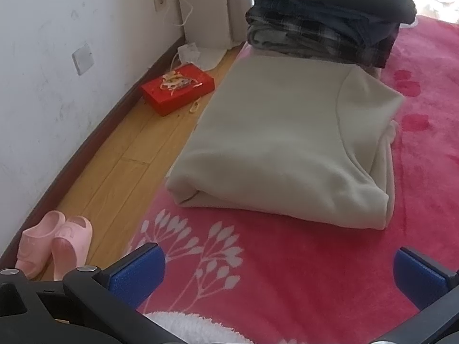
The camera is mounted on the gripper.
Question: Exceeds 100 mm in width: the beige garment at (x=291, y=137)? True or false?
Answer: true

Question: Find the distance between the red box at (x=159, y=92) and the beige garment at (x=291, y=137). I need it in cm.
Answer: Looks like 103.9 cm.

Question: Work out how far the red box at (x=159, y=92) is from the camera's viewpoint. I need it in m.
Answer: Depth: 1.267 m.

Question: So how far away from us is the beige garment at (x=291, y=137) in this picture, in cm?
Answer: Maybe 36.8 cm.

